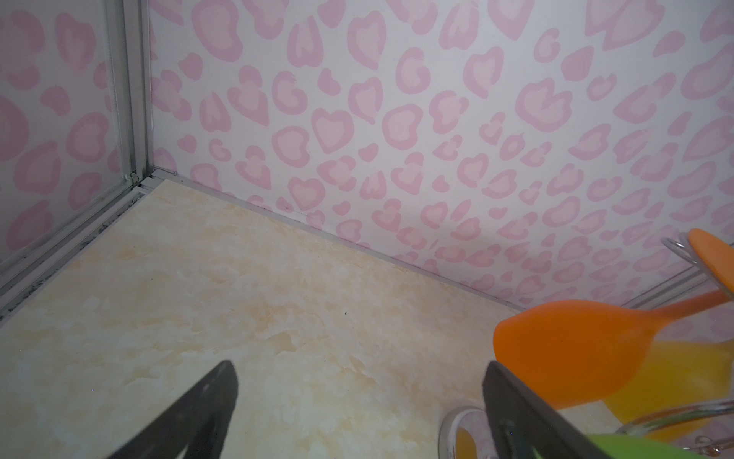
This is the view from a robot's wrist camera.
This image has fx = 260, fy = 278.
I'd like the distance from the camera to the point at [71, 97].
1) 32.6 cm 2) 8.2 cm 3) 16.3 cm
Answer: 1) 32.6 cm
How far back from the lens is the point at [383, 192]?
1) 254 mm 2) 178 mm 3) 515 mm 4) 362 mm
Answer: 3) 515 mm
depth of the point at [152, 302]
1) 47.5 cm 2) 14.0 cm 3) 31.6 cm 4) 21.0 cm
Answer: 3) 31.6 cm
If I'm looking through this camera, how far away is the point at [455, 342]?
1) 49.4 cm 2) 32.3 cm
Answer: 1) 49.4 cm
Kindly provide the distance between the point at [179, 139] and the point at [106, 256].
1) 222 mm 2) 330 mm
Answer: 1) 222 mm
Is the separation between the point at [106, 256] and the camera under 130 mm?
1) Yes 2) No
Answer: 2) No
